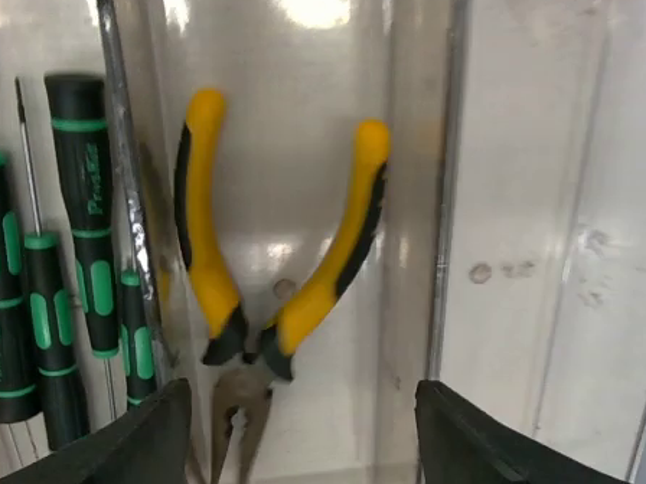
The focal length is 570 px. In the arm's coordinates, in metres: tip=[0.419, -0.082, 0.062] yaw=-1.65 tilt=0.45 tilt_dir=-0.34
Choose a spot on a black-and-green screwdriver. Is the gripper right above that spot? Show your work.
Black-and-green screwdriver: at (49, 300)
Going straight down, the gripper lands at: (270, 286)
Offset right in the image ≈ -0.077 m
Offset up in the image ≈ 0.003 m
Image right, in the arm's axes = (cos(yaw), sin(yaw)) = (cos(-1.65), sin(-1.65)) = (-0.079, -0.997)
Image up, in the arm's axes = (-sin(yaw), cos(yaw)) = (0.997, -0.079)
Move = offset right × image right + offset up × image up = -0.077 × (-0.079, -0.997) + 0.003 × (0.997, -0.079) = (0.009, 0.077) m
Goal = tip + move = (0.419, -0.082) + (0.009, 0.077) = (0.428, -0.005) m
Distance to move = √(0.009² + 0.077²) = 0.078 m
Lined up (within 0.02 m)? 0.078 ≥ 0.02, so no
